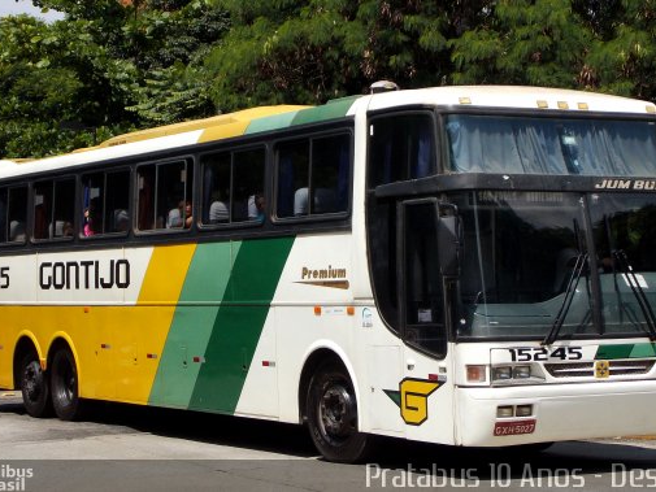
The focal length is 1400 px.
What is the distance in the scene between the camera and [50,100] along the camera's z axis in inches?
1370

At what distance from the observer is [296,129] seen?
13.6 meters

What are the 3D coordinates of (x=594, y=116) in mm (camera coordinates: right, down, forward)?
(2365, -1154, 12348)

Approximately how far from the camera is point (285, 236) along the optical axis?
535 inches

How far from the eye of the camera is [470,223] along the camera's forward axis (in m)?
11.5

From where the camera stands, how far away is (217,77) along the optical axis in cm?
2179

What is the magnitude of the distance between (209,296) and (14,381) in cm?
538

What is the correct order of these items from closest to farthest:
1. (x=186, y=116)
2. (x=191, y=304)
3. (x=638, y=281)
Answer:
(x=638, y=281) → (x=191, y=304) → (x=186, y=116)

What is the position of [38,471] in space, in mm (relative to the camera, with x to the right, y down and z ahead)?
(-2605, 2033, 12599)

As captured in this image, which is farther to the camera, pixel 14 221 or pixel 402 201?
pixel 14 221

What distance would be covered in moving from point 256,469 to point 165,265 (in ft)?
12.1

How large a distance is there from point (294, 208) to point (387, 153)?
1515mm

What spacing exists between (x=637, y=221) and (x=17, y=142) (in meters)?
24.0

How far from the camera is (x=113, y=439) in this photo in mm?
15721

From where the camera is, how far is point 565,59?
1823 cm

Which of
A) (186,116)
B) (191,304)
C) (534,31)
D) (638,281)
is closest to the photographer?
(638,281)

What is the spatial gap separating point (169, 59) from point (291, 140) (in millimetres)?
22828

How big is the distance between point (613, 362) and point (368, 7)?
9.23 meters

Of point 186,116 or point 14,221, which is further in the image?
point 186,116

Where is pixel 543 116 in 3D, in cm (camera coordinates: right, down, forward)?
(188, -113, 1215)

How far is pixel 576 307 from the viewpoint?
11603mm

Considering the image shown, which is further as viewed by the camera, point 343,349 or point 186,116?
point 186,116

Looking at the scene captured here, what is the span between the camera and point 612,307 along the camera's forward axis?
463 inches
